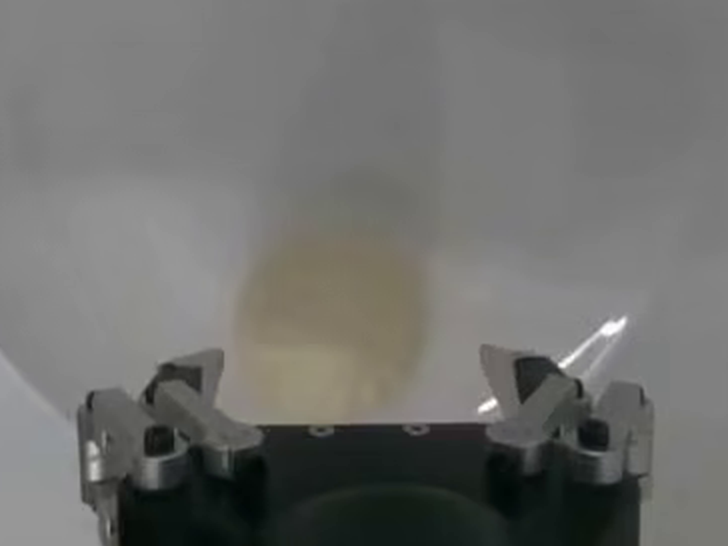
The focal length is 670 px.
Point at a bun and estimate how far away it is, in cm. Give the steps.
Location: (329, 313)
Opposite edges: (237, 327), (427, 327)
Apparent size = 427 - 237 = 190 px
True size ~ 8.3 cm
Depth = focal length * true size / apparent size = 670 * 8.3 / 190 = 29.3 cm
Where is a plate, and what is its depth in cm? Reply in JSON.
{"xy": [179, 93], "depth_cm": 26.3}
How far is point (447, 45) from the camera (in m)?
0.278
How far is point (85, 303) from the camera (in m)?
0.269
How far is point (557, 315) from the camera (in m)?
0.300
